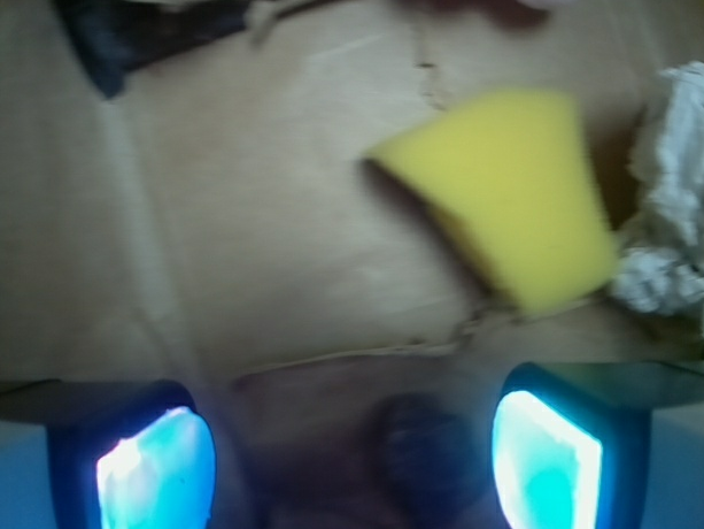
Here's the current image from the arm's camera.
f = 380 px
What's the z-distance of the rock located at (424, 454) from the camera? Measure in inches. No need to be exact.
4
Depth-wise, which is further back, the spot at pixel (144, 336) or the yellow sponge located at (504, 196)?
spot at pixel (144, 336)
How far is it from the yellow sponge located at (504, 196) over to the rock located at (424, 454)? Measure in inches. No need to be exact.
3
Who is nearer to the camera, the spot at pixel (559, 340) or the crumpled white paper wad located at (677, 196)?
crumpled white paper wad located at (677, 196)
